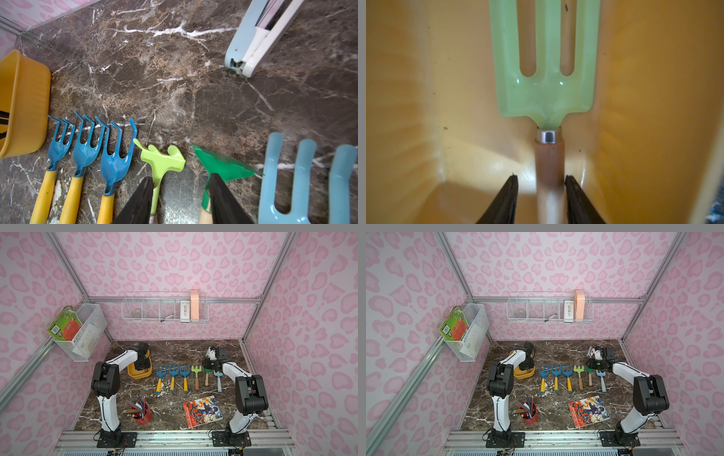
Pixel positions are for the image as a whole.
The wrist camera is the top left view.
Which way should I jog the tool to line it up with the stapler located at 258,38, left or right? right
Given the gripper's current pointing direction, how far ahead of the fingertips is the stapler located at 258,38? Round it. 4 inches
